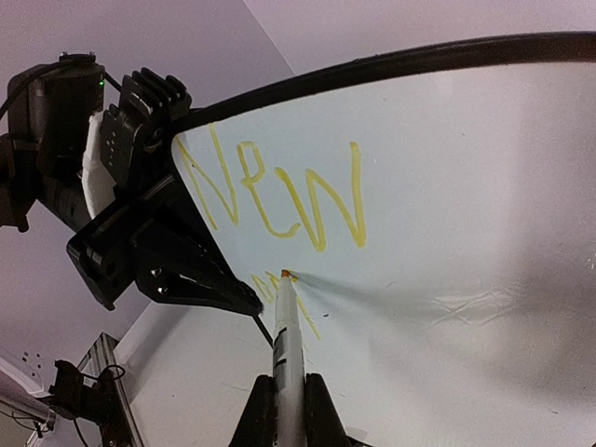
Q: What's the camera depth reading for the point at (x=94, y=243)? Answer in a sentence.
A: The point at (x=94, y=243) has a depth from the camera of 14.7cm.
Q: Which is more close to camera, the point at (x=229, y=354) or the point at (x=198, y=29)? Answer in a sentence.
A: The point at (x=229, y=354) and the point at (x=198, y=29) differ in depth, and the closer of them is the point at (x=229, y=354).
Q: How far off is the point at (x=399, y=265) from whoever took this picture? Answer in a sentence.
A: The scene depth at the point at (x=399, y=265) is 9.7cm.
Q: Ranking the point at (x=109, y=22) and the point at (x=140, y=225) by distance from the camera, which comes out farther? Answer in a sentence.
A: Of the two, the point at (x=109, y=22) and the point at (x=140, y=225), the farther is the point at (x=109, y=22).
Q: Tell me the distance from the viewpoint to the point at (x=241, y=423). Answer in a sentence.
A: Relative to the camera, the point at (x=241, y=423) sits at a depth of 6.7cm.
